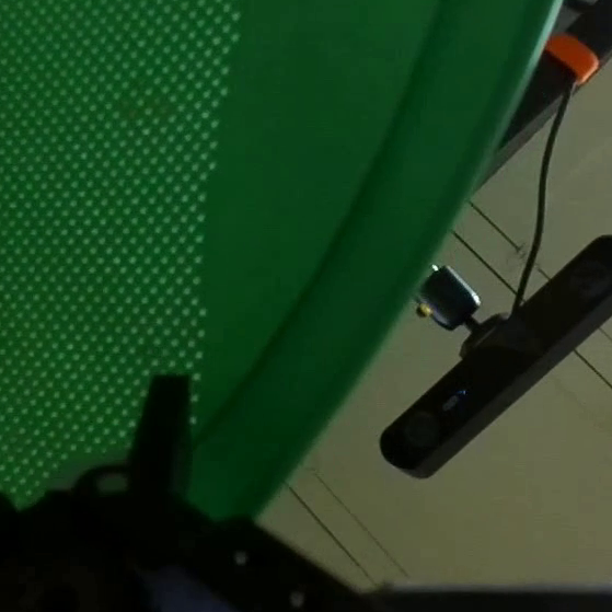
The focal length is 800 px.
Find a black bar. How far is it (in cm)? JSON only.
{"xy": [512, 355], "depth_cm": 42.9}
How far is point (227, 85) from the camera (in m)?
0.175
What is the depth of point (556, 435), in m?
1.108
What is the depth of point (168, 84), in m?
0.180
